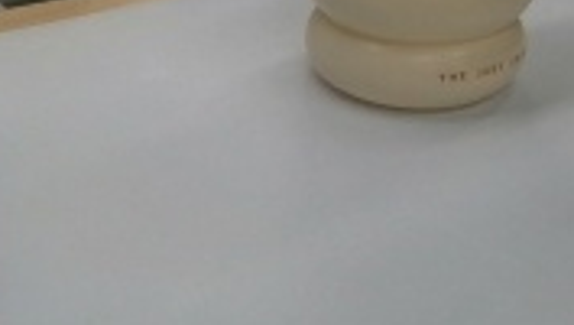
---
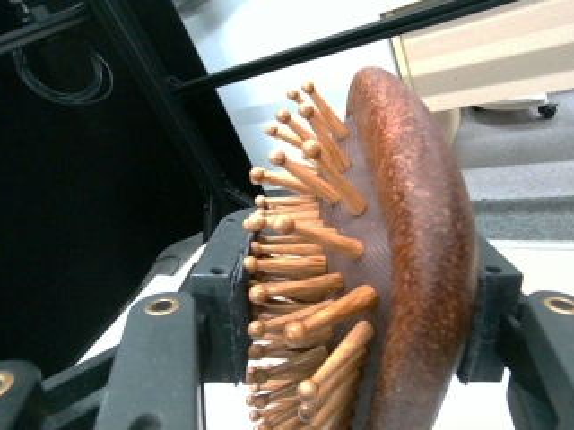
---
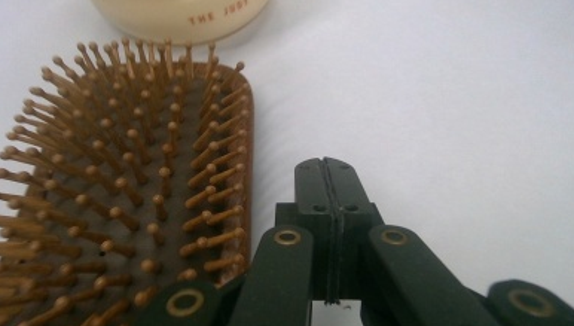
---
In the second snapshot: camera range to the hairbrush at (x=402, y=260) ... 6.7 centimetres.
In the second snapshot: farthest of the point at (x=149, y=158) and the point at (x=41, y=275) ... The point at (x=149, y=158).
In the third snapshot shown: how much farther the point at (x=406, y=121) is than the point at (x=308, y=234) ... 8.1 centimetres.
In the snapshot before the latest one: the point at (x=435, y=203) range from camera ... 6.6 centimetres.
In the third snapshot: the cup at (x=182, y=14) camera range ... 15.1 centimetres.
